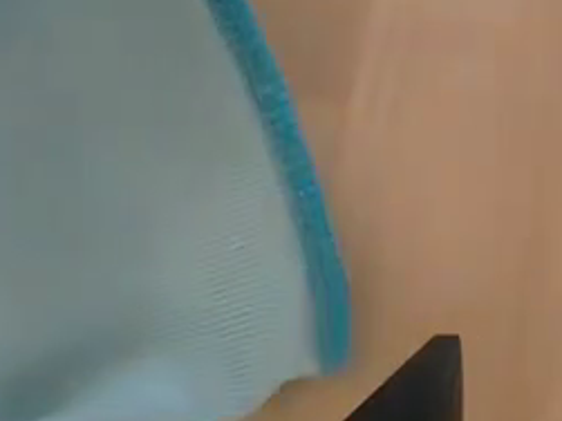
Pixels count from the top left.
Query: Between point <484, 357> and point <260, 97>, how far is it in metres? A rough figure will do.
Result: 0.08
Query: Quick one: depth of point <260, 97> in metres? A rough figure will do.
Result: 0.16
Query: what is distance of point <106, 122> to the camera
Answer in metres. A rough figure will do.
Result: 0.17
Query: Tell me how far into the scene point <484, 357> sits, measured from the camera. Answer in metres. A rough figure will do.
Result: 0.16
Query: Please report the distance between the lens and point <92, 337>. Answer in metres. A rough figure will do.
Result: 0.16
Query: distance from camera to point <475, 397> in metres? A rough figure will do.
Result: 0.16
Query: If I'm looking through this camera, how far away is point <204, 182> in metres? A rough figure will do.
Result: 0.16
Query: Say how far point <558, 381> is from point <475, 397>. Answer in metres. A rough figure will do.
Result: 0.02
